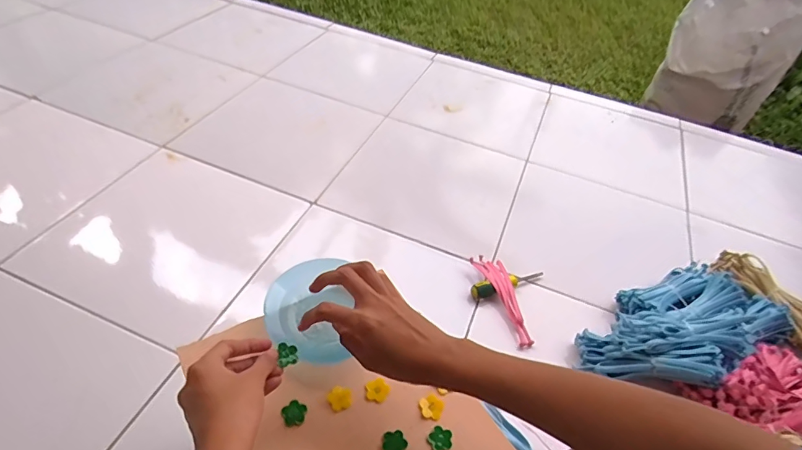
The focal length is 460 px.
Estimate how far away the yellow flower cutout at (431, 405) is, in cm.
45.5
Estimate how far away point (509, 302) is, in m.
0.83
